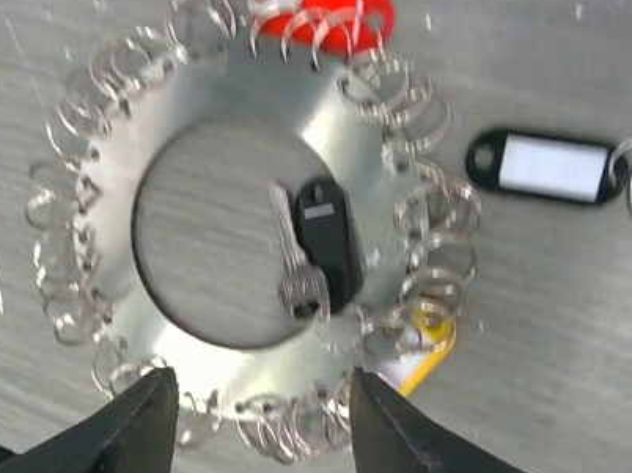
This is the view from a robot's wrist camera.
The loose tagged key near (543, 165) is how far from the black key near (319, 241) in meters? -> It comes to 0.076 meters.
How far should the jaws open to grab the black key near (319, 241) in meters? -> Looks like 0.019 meters.
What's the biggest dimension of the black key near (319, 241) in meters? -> I make the black key near (319, 241) about 0.047 meters.
